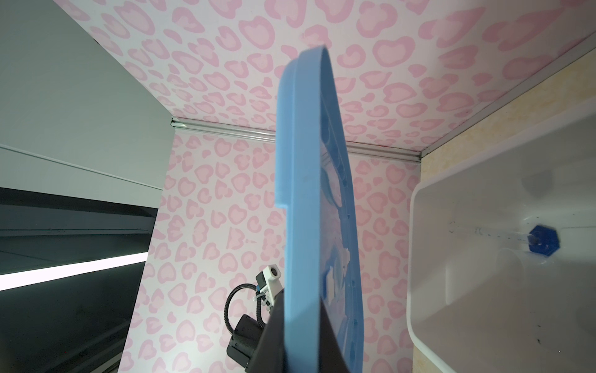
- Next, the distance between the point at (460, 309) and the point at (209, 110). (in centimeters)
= 82.8
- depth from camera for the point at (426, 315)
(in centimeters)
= 33.1
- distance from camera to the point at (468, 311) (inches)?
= 12.8
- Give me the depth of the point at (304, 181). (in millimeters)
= 68
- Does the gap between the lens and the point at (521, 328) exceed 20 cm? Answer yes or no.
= yes
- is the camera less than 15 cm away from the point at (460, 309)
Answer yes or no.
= no
